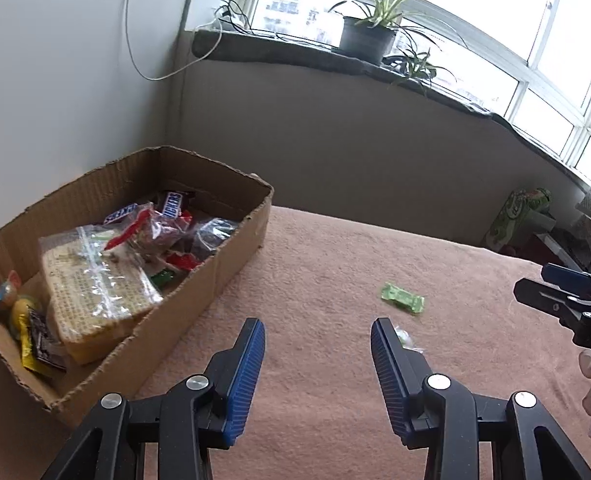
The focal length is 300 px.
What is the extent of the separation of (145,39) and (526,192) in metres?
1.171

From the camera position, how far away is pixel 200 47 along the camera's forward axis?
1.931 ft

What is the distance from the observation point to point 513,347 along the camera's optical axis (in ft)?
0.891

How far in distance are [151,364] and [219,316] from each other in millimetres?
75

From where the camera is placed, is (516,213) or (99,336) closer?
(99,336)

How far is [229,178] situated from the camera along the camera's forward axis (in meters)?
0.303

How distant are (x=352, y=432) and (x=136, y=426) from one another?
0.164 metres

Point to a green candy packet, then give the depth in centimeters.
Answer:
[403, 298], 29.5 centimeters

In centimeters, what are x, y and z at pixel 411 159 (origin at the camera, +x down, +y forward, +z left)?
(-23.2, 78.6, -32.6)

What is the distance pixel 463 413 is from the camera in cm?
5.6

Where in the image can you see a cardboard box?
(207,285)

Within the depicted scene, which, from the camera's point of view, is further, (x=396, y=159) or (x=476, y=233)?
(x=476, y=233)

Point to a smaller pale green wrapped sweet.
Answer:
(404,339)

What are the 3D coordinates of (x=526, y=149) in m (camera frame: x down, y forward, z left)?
(-0.312, 0.742, -0.753)

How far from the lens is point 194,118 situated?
2.330 ft

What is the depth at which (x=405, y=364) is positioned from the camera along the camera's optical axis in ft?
0.265

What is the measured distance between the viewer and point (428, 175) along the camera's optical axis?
817 millimetres

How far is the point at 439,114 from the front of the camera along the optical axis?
27.60 inches

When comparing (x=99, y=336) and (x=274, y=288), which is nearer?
(x=99, y=336)

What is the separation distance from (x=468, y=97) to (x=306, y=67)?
4.116ft

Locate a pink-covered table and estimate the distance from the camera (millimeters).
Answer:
(324, 412), 187 millimeters
